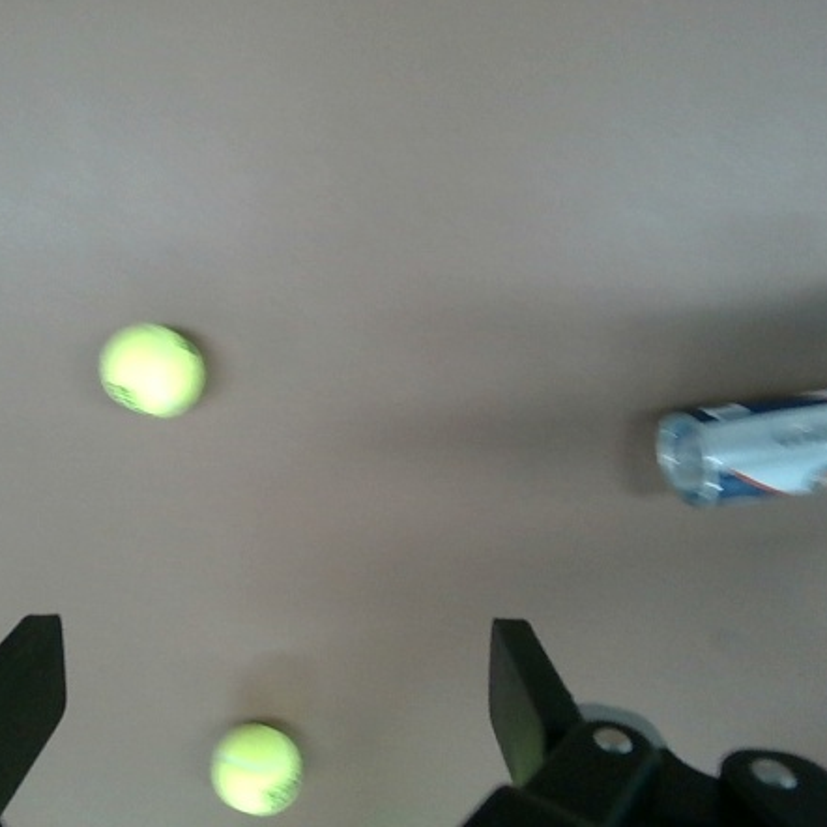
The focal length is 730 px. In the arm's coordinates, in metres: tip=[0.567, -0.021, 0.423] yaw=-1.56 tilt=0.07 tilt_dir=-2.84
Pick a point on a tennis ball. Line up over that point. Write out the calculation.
Tennis ball: pixel (152, 369)
Where the gripper would land: (299, 382)
Offset right in the picture ≈ -0.105 m
Offset up in the picture ≈ 0.020 m
Picture right, in the arm's axes = (cos(yaw), sin(yaw)) = (cos(-1.56), sin(-1.56)) = (0.011, -1.000)
Picture up, in the arm's axes = (-sin(yaw), cos(yaw)) = (1.000, 0.011)
Move = offset right × picture right + offset up × picture up = -0.105 × (0.011, -1.000) + 0.020 × (1.000, 0.011) = (0.019, 0.105) m
Goal = tip + move = (0.567, -0.021) + (0.019, 0.105) = (0.586, 0.084) m
Distance to move = √(0.019² + 0.105²) = 0.107 m
Lined up before the move (within 0.02 m)? 0.107 ≥ 0.02, so no
